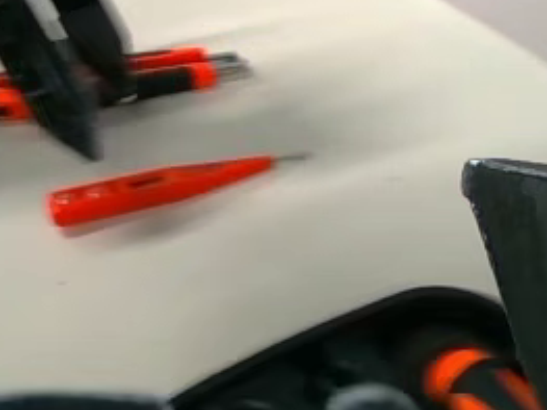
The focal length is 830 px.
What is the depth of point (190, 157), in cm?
37.7
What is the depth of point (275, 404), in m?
0.244
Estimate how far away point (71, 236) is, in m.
0.345
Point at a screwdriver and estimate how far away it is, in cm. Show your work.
Pixel: (150, 190)
Endpoints: (50, 212), (301, 156)
Size in the image = sqrt((301 - 50)^2 + (212 - 156)^2) = 257 px
Physical size: about 11.4 cm
Depth = focal length * physical size / size in the image = 830 * 11.4 / 257 = 36.8 cm
